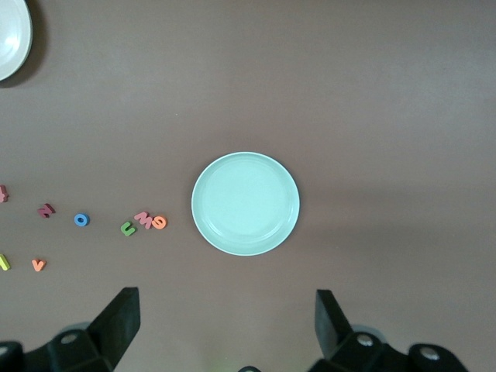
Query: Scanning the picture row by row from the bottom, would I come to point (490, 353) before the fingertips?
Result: yes
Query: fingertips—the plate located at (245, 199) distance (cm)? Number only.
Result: 40.7
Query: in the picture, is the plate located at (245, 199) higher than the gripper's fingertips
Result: yes
